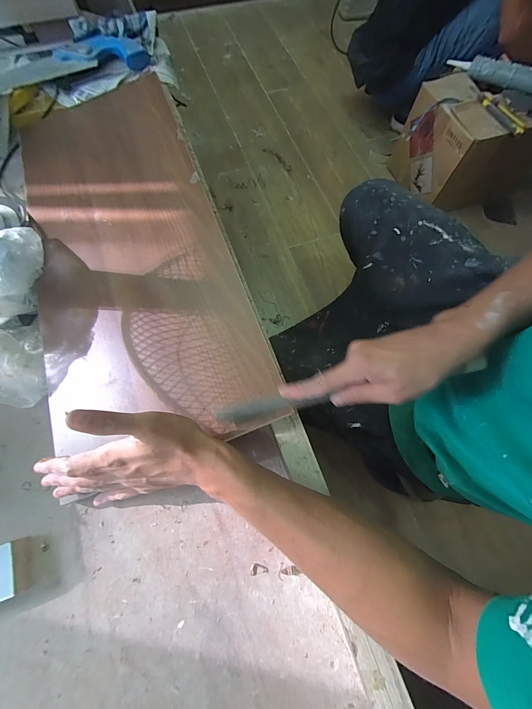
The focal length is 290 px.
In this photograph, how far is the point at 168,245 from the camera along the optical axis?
1.357ft

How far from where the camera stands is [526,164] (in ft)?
3.407

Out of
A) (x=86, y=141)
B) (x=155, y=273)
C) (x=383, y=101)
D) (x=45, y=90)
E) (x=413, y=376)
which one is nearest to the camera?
(x=413, y=376)

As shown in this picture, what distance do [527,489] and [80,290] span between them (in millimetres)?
535

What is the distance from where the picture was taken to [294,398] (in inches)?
12.39

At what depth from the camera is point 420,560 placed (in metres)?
0.246

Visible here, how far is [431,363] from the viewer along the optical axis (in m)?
0.275

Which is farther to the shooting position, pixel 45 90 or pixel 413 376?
pixel 45 90

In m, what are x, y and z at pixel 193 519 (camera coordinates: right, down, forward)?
(-0.085, 0.195, 0.339)

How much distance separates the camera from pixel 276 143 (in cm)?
109.1

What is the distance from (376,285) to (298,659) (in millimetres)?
544

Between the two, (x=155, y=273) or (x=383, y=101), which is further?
(x=383, y=101)

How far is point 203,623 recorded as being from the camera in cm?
30.4

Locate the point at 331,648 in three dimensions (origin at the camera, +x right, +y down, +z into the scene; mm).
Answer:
(68, 307, 299)

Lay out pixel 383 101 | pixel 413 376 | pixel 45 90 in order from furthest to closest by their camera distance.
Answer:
pixel 383 101 > pixel 45 90 > pixel 413 376

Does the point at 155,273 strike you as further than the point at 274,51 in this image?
No

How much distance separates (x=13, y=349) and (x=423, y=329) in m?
0.510

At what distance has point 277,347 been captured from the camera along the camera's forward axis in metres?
0.661

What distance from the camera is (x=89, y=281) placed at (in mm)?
411

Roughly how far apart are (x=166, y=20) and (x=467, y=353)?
191.4cm

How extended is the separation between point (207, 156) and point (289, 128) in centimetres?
35.7

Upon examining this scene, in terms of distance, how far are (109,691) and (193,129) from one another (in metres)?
1.448

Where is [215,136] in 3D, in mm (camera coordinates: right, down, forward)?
(-193, -834, 1098)
